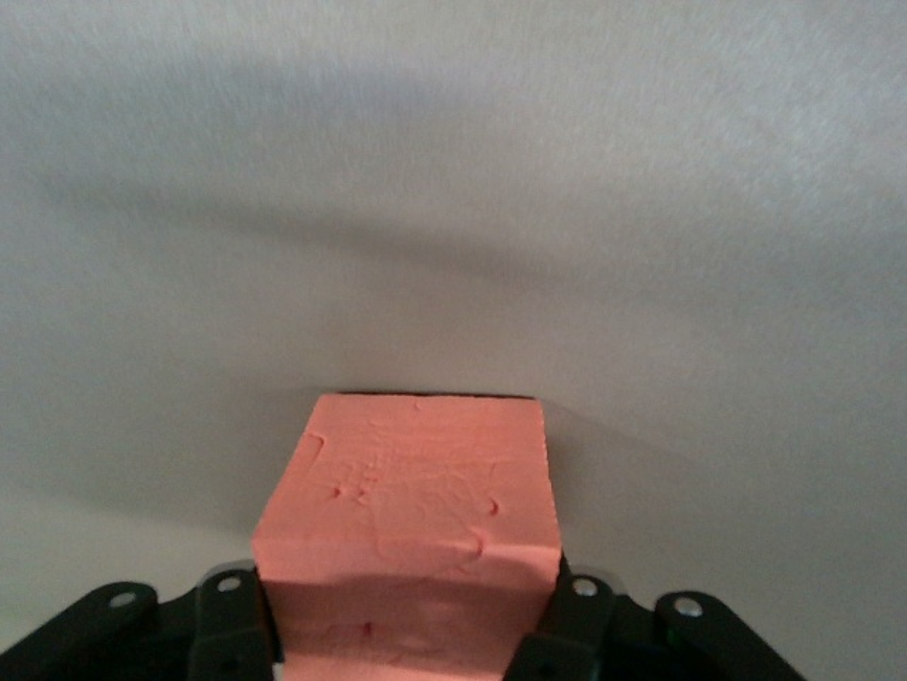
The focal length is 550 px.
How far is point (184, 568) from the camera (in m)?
0.19
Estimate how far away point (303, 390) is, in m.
0.16
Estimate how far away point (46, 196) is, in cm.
14.5
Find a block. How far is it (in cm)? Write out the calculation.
Location: (407, 538)
Opposite edges: (254, 537), (559, 537)
Apparent span = 559 - 254 = 305 px
Real span: about 6.1 cm
Depth = focal length * real span / apparent span = 550 * 6.1 / 305 = 11.0 cm
